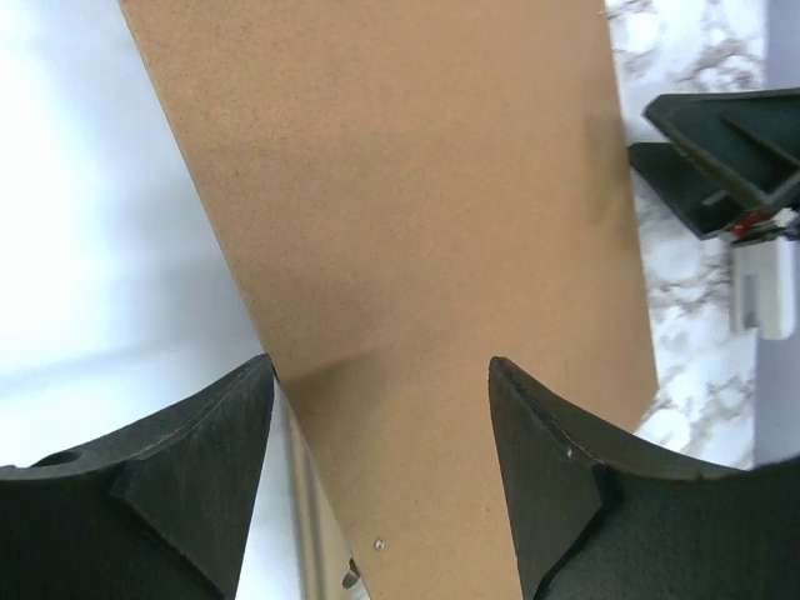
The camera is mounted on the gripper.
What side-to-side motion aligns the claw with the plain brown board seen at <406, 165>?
0.8cm to the right
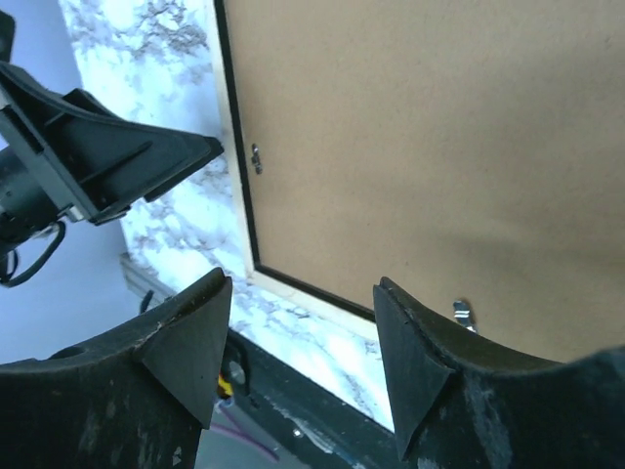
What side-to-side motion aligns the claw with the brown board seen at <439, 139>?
6.5cm to the right
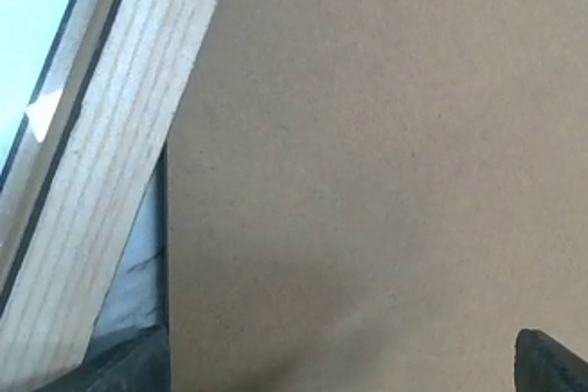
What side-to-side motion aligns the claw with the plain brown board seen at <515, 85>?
4.7cm to the right
